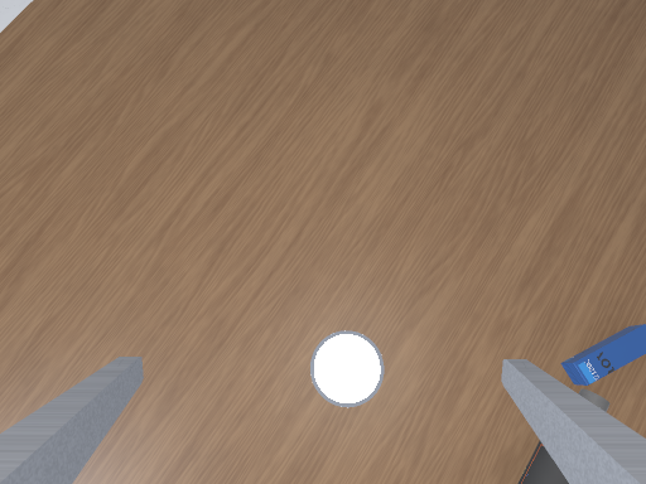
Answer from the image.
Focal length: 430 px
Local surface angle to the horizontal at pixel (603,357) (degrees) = 1
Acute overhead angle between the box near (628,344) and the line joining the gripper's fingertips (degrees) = 26
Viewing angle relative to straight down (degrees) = 17
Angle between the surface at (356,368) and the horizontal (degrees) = 0
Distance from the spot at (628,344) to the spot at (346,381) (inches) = 13
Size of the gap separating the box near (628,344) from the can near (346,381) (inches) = 9
